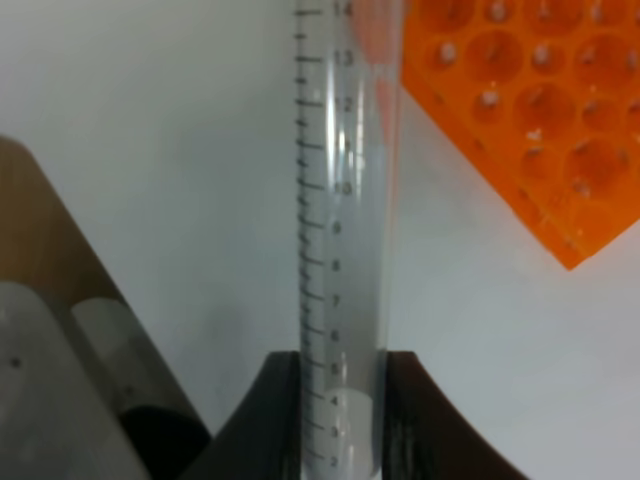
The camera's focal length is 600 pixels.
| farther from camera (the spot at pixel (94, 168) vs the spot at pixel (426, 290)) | the spot at pixel (94, 168) |
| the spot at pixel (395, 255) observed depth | 31 cm |
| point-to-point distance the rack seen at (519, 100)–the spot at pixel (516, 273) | 8 cm |
